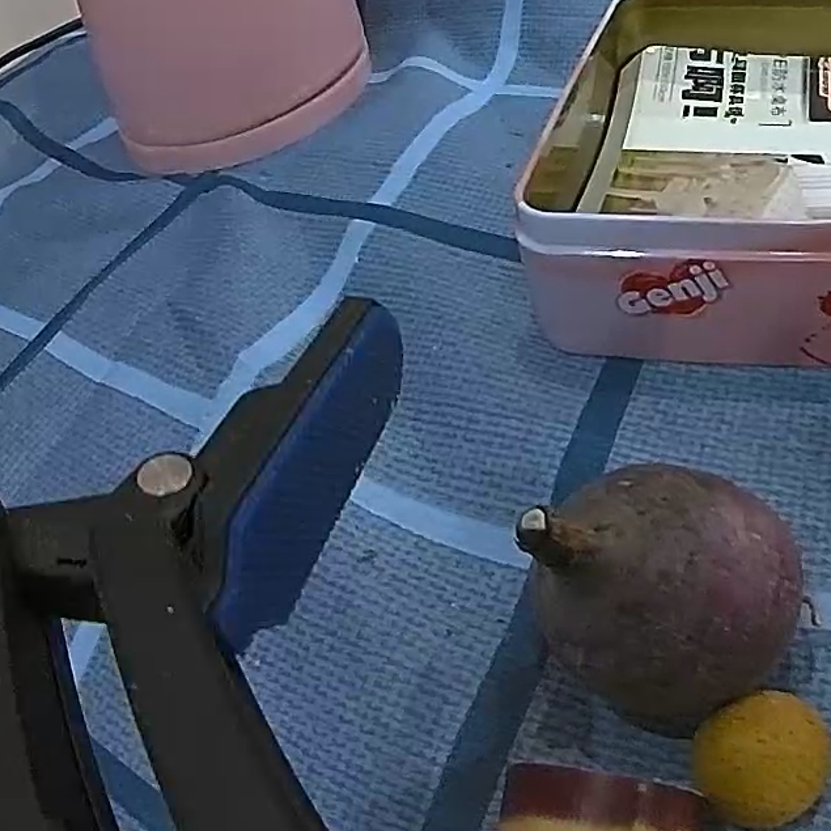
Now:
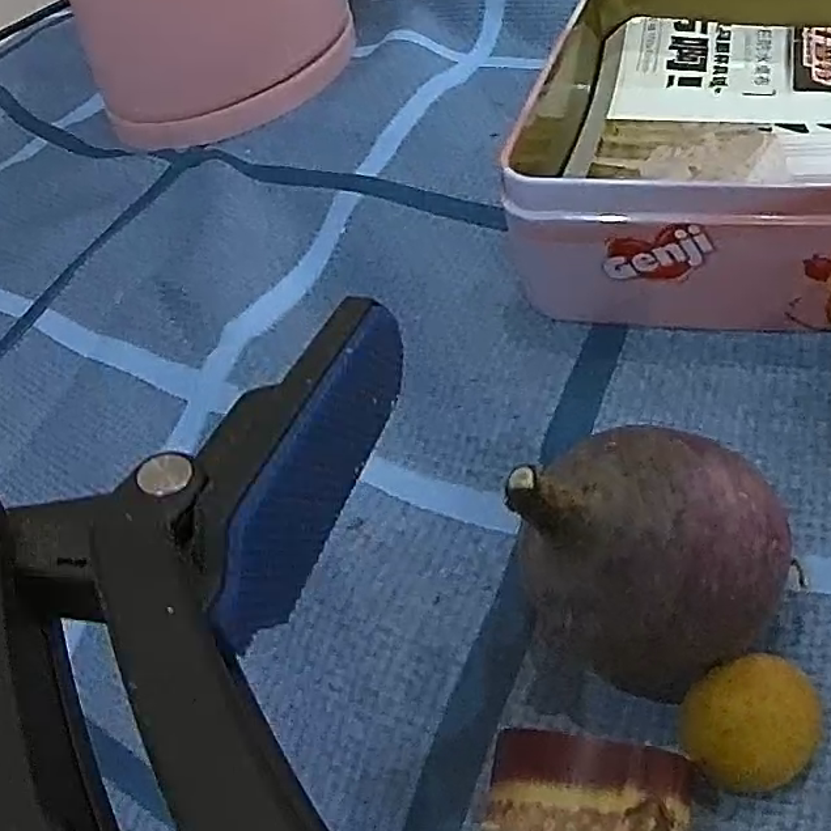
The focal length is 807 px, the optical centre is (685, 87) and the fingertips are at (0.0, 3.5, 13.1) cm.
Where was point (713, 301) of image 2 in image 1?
[728, 336]
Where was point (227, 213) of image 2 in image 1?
[240, 240]
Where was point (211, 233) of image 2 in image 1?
[224, 259]
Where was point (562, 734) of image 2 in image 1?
[572, 770]
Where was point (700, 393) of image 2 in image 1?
[715, 428]
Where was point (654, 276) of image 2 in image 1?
[669, 311]
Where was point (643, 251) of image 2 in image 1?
[657, 287]
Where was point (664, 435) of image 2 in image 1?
[677, 473]
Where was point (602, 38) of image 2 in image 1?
[618, 68]
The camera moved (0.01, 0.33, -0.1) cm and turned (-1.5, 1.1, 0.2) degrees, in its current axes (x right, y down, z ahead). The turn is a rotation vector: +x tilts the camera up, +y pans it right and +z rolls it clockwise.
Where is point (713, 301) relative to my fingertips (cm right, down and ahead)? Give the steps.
In image 1: (728, 336)
Lens distortion: too large to triangulate
Estimated depth ≈ 20.8 cm
Right of the camera ≈ 0.8 cm
Down from the camera ≈ 5.7 cm
From the fingertips = (right, down, depth) - fingertips = (0.8, 5.7, 20.8) - (0.0, 3.5, 13.1) = (0.8, 2.2, 7.7) cm
Would the fingertips close on that exact spot? no
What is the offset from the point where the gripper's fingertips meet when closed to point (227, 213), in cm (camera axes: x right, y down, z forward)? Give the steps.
In image 1: (240, 240)
Lens distortion: too large to triangulate
Estimated depth ≈ 25.8 cm
Right of the camera ≈ -16.8 cm
Down from the camera ≈ 4.6 cm
From the fingertips = (right, down, depth) - fingertips = (-16.8, 4.6, 25.8) - (0.0, 3.5, 13.1) = (-16.8, 1.1, 12.7) cm
Would the fingertips close on that exact spot? no
